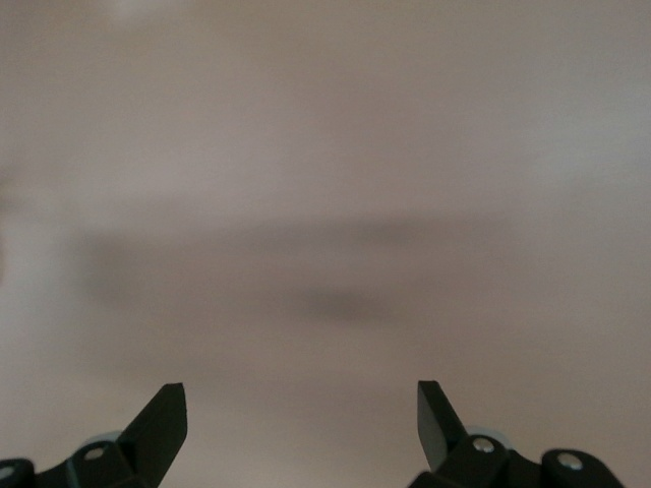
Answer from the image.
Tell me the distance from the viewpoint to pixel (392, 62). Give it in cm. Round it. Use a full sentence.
Relative to the camera, pixel (392, 62) sits at a depth of 39 cm.
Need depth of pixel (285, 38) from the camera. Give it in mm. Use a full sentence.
The camera sees pixel (285, 38) at a depth of 434 mm.
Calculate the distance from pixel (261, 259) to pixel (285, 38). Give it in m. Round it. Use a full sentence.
The distance of pixel (261, 259) from pixel (285, 38) is about 0.26 m.
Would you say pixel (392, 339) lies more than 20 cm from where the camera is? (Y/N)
Y.
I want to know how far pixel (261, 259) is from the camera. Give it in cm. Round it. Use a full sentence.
Pixel (261, 259) has a depth from the camera of 49 cm.
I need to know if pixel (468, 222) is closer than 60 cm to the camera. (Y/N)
Y.
